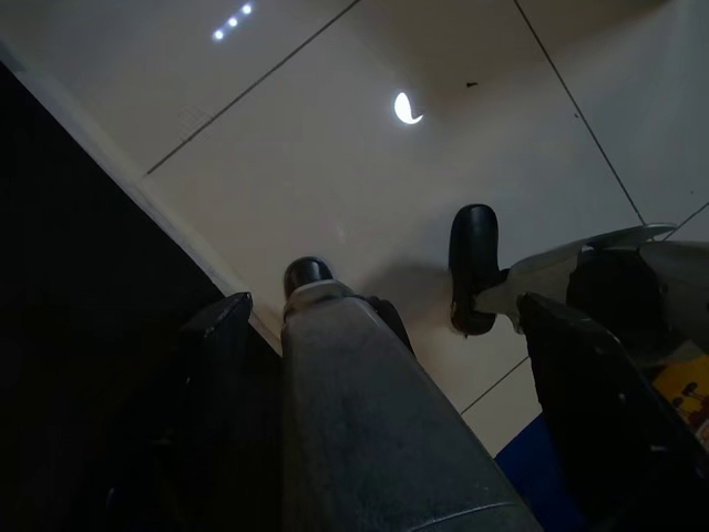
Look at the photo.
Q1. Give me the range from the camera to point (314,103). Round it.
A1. Roughly 59 centimetres

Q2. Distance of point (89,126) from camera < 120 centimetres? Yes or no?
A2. Yes

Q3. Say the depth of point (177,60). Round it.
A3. Roughly 55 centimetres

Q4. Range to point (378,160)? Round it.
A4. Roughly 62 centimetres

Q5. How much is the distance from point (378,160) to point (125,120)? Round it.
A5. Roughly 32 centimetres

